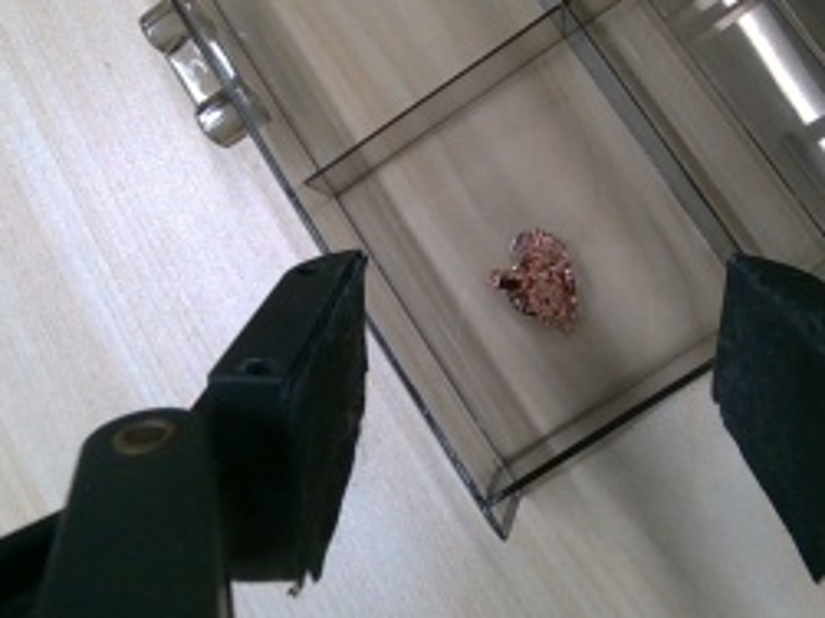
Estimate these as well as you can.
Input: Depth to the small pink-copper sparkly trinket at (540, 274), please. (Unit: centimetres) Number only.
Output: 15.7
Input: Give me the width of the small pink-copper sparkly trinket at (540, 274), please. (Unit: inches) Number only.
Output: 0.7
